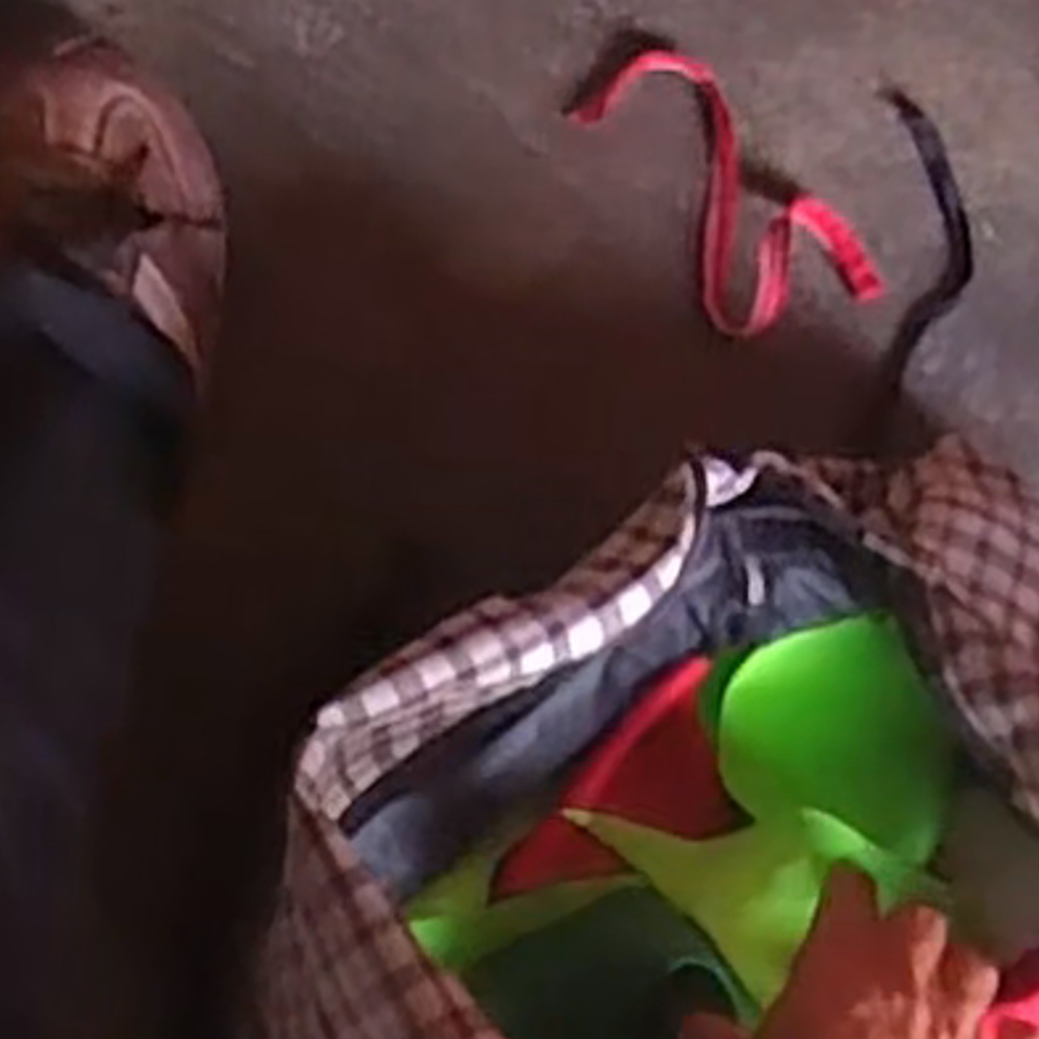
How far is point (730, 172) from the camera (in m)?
0.73
